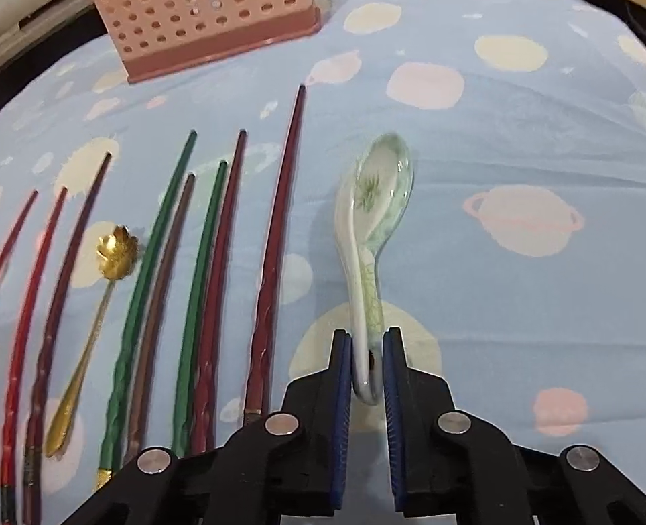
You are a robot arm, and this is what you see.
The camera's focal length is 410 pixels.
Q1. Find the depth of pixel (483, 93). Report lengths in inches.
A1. 8.6 inches

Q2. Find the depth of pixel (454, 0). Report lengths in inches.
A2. 12.0 inches

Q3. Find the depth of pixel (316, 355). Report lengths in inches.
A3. 5.9 inches

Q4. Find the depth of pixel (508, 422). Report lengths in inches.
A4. 4.8 inches

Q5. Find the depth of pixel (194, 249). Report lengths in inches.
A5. 7.7 inches

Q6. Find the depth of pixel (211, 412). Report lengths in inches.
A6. 5.7 inches

